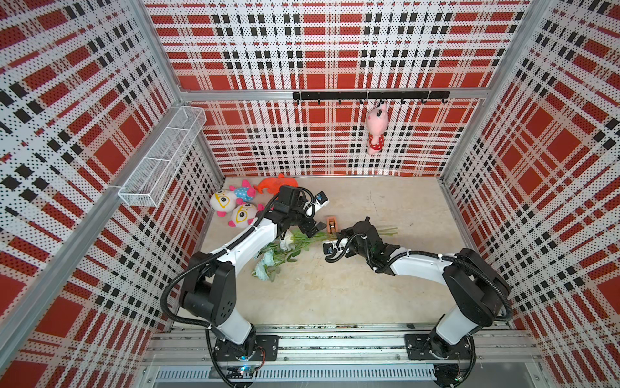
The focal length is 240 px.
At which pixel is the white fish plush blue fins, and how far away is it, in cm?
(222, 201), 104.6 cm
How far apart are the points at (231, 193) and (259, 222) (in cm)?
56.7
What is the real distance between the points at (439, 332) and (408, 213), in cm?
54.9
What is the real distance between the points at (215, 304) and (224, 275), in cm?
5.8
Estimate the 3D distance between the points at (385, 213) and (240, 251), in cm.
75.2
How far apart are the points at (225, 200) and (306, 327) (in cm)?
62.3
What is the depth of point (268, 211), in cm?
65.7
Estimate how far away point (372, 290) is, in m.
0.868
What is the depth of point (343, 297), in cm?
86.5
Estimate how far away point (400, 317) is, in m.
0.812
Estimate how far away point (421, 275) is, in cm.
57.1
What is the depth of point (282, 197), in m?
0.691
